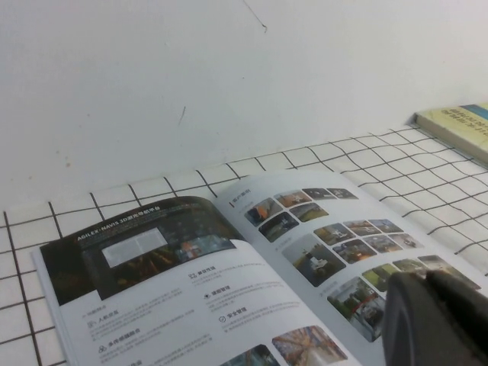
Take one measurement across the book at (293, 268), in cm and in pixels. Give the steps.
Physical size ≈ 48.1 cm
Edge pixels: (36, 268), (473, 268)
Size in pixels = 473 - 36 = 437 px
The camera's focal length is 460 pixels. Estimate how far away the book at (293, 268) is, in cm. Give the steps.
Depth = focal length · physical size / size in pixels = 460 · 48.1 / 437 = 50.6 cm
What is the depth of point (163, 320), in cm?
41.8
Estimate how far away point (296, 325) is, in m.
0.422
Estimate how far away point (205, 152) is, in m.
0.668
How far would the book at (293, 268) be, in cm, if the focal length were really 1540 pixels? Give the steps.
Depth = focal length · physical size / size in pixels = 1540 · 48.1 / 437 = 169.5 cm
